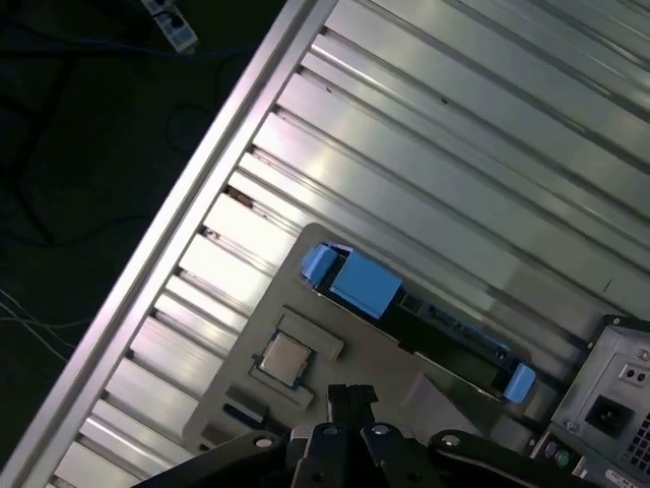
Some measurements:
Can you tell how far the spot at (160, 116) is from the camera? Don't use digits. one thousand one hundred sixty-eight millimetres
In this picture, how far from the camera is the chip at (286, 358)? Don't use digits. three hundred nineteen millimetres
how far away is the spot at (267, 459) from the camera in this shot
Don't use digits. one hundred four millimetres
Of the disk at (421, 310) and the bare worktop slats at (437, 153), which has the smaller depth? the disk
Between the spot at (165, 450) and the spot at (137, 144), which is at greater depth? the spot at (137, 144)
